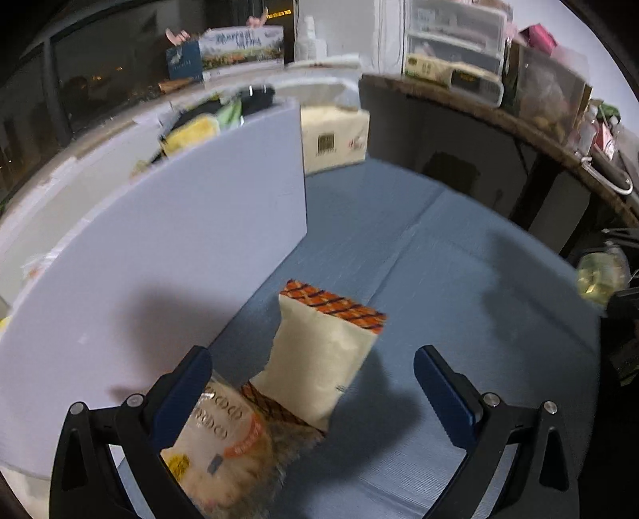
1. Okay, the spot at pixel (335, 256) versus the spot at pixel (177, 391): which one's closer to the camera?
The spot at pixel (177, 391)
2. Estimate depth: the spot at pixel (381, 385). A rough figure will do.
14 cm
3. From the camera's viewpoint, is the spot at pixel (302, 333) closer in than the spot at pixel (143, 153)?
Yes
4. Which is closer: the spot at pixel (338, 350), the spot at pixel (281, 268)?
The spot at pixel (338, 350)
